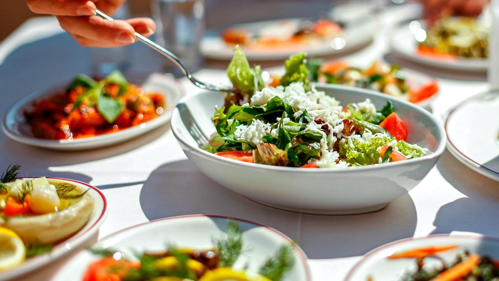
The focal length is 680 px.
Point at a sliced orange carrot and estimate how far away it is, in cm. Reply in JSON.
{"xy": [421, 251], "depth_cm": 47.5}
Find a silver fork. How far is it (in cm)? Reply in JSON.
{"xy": [172, 59], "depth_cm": 66.3}
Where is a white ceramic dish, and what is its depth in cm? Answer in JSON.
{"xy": [315, 181], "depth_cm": 50.8}
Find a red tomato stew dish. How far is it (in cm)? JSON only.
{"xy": [94, 108], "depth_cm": 71.1}
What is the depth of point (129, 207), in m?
0.576
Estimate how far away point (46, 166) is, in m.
0.650
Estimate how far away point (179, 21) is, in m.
0.875
